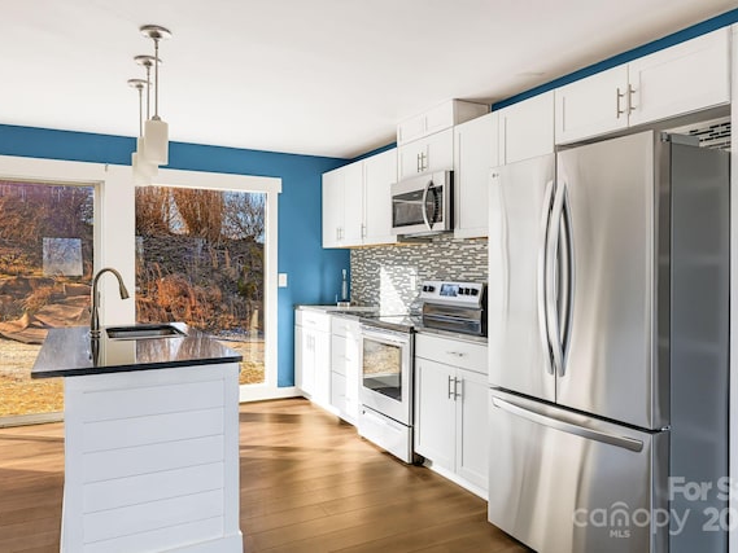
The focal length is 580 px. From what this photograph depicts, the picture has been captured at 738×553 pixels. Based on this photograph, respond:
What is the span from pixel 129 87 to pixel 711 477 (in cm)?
365

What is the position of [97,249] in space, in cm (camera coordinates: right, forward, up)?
(-224, 484, 22)

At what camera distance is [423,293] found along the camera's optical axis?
3945mm

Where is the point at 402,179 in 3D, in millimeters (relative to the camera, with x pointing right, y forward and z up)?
(249, 4233, 714)

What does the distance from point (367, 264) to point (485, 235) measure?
7.41ft

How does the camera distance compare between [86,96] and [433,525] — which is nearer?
[433,525]

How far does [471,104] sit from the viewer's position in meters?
3.78

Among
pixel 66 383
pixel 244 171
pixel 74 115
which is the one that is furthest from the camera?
pixel 244 171

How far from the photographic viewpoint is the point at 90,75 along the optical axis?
3379 mm

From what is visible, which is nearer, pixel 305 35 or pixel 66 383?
pixel 66 383

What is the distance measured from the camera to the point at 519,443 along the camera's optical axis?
2.56m

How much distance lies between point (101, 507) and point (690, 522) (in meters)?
2.19

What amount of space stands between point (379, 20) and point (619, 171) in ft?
4.07

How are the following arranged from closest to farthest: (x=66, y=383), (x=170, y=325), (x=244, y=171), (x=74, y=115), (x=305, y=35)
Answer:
(x=66, y=383) < (x=305, y=35) < (x=170, y=325) < (x=74, y=115) < (x=244, y=171)

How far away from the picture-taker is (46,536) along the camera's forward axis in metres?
2.74

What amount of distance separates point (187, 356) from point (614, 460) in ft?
5.64

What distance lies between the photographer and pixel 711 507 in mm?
2087

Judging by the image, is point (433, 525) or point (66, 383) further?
point (433, 525)

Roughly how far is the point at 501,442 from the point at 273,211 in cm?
348

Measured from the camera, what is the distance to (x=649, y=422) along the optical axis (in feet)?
6.54

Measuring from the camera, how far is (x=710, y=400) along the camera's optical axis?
6.82 feet

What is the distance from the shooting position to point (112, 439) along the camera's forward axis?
2262 mm

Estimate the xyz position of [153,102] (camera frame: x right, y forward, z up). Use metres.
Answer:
(-1.43, 3.89, 1.16)
